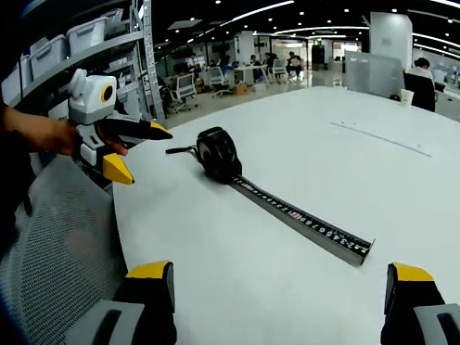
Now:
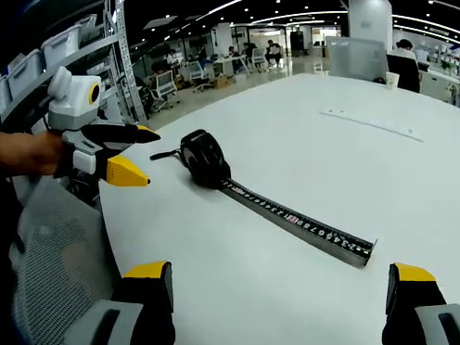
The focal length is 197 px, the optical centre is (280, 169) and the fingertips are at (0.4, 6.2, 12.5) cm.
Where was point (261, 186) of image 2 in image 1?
[269, 184]
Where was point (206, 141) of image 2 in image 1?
[221, 137]
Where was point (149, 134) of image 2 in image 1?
[162, 132]
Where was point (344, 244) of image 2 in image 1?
[343, 242]
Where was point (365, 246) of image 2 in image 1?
[363, 245]
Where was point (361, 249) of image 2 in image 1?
[359, 247]
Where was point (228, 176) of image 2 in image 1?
[239, 173]
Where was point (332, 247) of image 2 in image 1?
[331, 244]
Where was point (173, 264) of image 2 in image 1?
[175, 264]
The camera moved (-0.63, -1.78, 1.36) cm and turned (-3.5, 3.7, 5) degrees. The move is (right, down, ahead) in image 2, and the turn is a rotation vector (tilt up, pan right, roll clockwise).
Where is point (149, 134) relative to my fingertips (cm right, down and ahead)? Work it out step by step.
Same point in image 1: (162, 132)
Lens distortion: too large to triangulate
Depth by eye ≈ 24.7 cm
Right of the camera ≈ -19.9 cm
Down from the camera ≈ -5.3 cm
Offset = (right, down, depth) - fingertips = (-19.9, -5.3, 24.7) - (0.4, 6.2, 12.5) = (-20.3, -11.5, 12.2) cm
Between the fingers? no
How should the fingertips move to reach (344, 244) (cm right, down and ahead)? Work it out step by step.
Same point in image 1: (343, 242)
Lens distortion: small
Corrected for the turn = (343, 242) rotated by (3.5, -3.7, -5) degrees = (334, 222)
Disparity in y = 222 - 244 = -22 px
Pixels from centre = 222 - 169 = 53 px
Depth = (focal length * move down - pixels from centre * move ahead) / disparity = (197 * (-1.78) - 53 * 1.36) / (-22) = (-350.66 - 72.08) / (-22) = -422.74 / (-22) = 19.2 cm
Right of the camera ≈ 6.8 cm
Down from the camera ≈ 8.1 cm
Offset = (right, down, depth) - fingertips = (6.8, 8.1, 19.2) - (0.4, 6.2, 12.5) = (6.4, 1.9, 6.7) cm
Between the fingers? no
